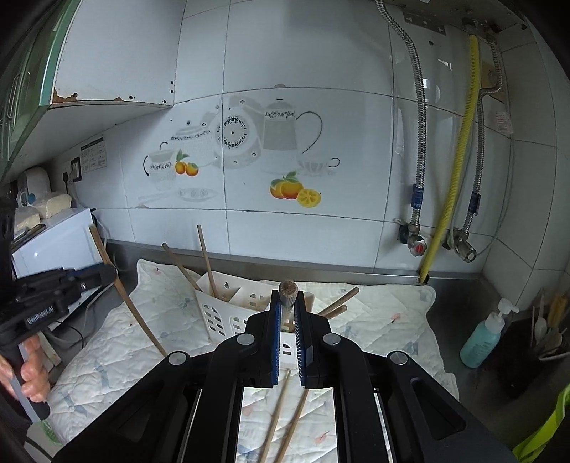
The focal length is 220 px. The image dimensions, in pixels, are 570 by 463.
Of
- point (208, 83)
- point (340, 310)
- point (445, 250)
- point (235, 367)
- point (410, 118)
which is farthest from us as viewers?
point (445, 250)

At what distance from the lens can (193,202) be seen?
1.541ft

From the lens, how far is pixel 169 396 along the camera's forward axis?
0.048m

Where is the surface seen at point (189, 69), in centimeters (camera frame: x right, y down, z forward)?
(-20.8, -37.8, 33.4)

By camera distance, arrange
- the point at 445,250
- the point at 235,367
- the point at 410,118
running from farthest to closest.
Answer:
1. the point at 445,250
2. the point at 410,118
3. the point at 235,367

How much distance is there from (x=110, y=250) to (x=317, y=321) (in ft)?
2.559

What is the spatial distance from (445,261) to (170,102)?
724 mm

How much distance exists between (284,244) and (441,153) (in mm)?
391

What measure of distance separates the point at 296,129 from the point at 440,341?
0.551 m

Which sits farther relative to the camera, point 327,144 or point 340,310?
point 327,144

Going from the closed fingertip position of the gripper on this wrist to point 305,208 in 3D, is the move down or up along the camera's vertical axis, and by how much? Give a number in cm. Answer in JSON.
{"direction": "up", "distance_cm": 10.3}

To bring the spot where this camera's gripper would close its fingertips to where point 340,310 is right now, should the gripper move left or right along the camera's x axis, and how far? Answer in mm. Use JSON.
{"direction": "right", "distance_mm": 58}

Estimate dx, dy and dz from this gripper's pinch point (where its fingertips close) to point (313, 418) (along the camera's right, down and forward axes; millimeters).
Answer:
(44, 237, 129)

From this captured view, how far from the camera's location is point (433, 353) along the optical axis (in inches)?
13.41

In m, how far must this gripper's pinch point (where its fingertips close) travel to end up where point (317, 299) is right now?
0.365

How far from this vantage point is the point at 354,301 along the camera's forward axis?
1.488 ft

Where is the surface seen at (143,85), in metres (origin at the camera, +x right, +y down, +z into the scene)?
(-0.265, -0.296, 0.269)

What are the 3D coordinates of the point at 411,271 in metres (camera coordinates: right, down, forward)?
(0.289, 0.066, 0.438)

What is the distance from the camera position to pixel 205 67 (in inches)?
13.05

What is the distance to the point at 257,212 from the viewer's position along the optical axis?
1.488ft

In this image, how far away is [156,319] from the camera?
1.435 ft

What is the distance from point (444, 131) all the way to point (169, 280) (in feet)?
2.423

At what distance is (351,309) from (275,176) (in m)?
0.328

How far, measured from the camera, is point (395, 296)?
437 mm

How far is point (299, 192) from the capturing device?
1.383 feet

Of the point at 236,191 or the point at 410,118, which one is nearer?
the point at 410,118

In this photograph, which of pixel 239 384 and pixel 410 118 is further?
pixel 410 118
